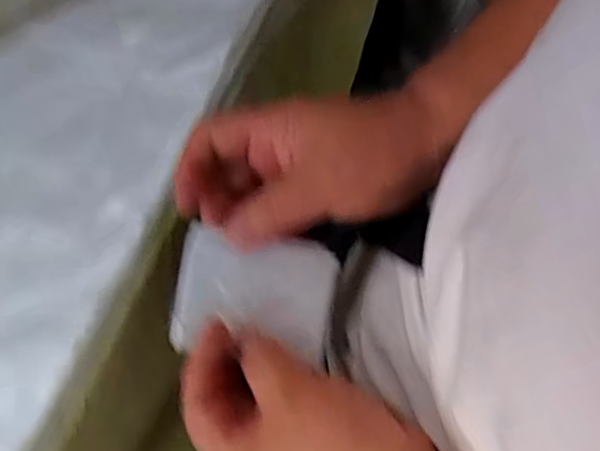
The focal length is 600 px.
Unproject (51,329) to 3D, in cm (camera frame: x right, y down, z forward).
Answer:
(-13.1, 5.5, 32.8)

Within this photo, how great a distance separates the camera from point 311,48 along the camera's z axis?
490 mm

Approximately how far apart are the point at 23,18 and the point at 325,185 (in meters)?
0.251

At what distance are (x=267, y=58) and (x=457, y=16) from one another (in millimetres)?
631

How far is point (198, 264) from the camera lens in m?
0.310

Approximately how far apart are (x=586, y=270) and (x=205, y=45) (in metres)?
0.299

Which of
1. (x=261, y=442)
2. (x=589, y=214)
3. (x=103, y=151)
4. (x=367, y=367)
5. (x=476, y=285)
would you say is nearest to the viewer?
(x=589, y=214)

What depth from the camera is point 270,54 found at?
41.9cm

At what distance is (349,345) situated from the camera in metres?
0.351

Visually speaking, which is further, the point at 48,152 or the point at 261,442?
the point at 48,152

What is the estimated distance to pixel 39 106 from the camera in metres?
0.380

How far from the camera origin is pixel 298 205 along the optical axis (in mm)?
306

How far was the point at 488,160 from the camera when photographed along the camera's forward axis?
0.263 meters

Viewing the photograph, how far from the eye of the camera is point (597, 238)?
183mm

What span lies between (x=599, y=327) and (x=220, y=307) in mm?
196

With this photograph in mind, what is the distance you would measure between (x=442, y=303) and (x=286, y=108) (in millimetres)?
126

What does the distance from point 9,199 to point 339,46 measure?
31.0cm

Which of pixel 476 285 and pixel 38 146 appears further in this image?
pixel 38 146

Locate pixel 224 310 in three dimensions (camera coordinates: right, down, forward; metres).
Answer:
(-0.039, 0.044, 0.314)

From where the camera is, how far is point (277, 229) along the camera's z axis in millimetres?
312

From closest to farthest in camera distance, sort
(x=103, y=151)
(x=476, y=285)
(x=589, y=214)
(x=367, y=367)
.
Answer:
(x=589, y=214)
(x=476, y=285)
(x=367, y=367)
(x=103, y=151)

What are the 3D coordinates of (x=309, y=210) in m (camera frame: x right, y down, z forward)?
(0.005, -0.008, 0.308)

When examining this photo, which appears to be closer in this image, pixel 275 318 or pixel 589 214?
pixel 589 214
